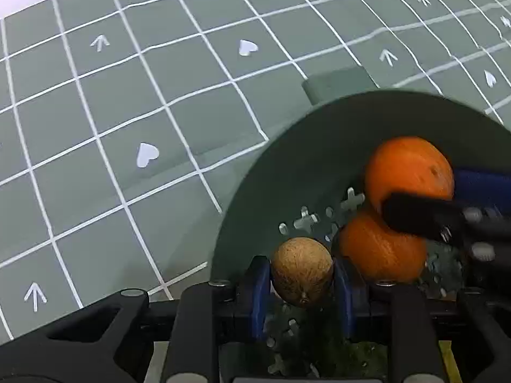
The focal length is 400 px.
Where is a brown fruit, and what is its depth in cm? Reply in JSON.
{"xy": [301, 269], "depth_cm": 13.9}
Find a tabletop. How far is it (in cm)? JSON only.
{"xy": [88, 112], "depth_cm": 22.4}
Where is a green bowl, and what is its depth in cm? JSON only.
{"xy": [262, 178], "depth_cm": 16.0}
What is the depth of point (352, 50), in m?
0.296
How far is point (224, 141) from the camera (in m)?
0.239
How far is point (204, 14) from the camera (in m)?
0.278
